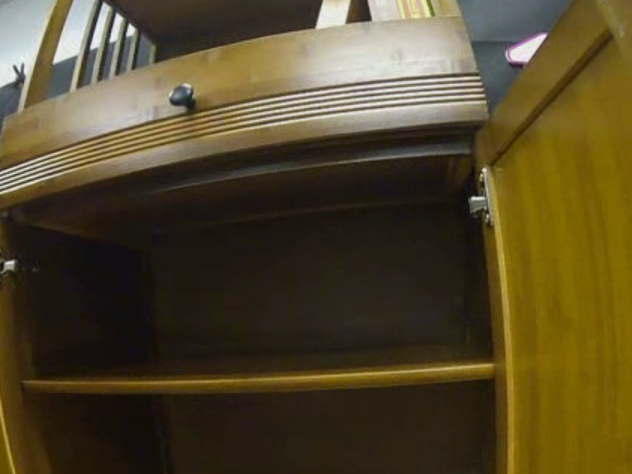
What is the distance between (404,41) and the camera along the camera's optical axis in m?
0.451

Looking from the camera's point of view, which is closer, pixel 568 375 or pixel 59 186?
pixel 568 375

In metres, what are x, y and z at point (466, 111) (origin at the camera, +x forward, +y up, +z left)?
(0.412, 0.134, -0.134)

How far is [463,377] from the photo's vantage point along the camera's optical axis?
1.293ft

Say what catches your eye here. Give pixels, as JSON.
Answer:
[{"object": "cabinet", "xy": [246, 216]}]

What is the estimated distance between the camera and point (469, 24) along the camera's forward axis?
1.044 m

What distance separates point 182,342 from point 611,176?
2.612 ft

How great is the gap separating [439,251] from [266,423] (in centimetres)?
46.1

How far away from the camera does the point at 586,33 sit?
0.177 meters

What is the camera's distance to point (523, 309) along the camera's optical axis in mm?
328

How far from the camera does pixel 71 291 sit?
62.5cm

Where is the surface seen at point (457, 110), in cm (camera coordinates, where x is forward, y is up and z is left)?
(41.5, 13.6, -12.6)

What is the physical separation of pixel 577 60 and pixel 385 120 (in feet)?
0.801

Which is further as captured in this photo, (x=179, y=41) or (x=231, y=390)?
(x=179, y=41)

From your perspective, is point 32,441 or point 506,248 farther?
point 32,441

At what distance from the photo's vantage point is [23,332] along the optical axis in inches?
20.15

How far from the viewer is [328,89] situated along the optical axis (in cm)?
45.3

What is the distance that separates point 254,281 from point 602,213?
69.3 centimetres
